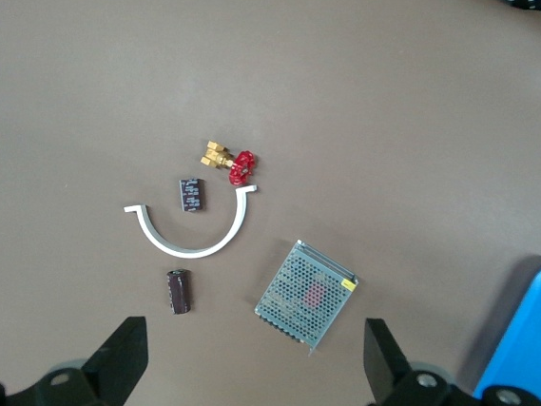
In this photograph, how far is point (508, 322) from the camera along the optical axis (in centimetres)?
52.4

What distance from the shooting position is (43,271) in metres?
0.60

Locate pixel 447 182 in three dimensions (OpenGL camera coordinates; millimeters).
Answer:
(252, 30, -517)

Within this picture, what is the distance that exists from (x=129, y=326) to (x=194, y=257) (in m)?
0.41

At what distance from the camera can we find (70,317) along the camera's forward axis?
0.60 metres

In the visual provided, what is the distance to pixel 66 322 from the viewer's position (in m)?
0.60

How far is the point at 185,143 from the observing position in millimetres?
554

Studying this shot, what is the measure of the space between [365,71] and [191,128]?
266 mm

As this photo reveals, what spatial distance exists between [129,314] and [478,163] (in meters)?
0.57

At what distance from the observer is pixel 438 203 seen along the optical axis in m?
0.52

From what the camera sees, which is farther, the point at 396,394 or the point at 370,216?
the point at 370,216

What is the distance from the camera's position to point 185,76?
1.789 feet

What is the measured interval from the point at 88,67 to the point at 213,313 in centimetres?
42.1

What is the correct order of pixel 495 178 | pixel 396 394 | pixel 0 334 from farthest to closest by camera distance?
pixel 0 334
pixel 495 178
pixel 396 394

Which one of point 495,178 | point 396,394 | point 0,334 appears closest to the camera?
point 396,394

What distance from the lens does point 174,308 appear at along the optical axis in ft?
1.82

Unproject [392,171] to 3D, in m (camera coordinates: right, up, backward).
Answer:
(0.175, 0.045, -0.524)

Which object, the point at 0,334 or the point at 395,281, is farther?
the point at 0,334

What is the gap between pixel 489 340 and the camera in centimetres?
52.9

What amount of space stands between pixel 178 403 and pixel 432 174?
1.733 ft

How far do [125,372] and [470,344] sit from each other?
550mm

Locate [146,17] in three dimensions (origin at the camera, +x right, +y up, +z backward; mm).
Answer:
(-183, 275, -544)

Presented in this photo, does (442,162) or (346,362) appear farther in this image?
(346,362)
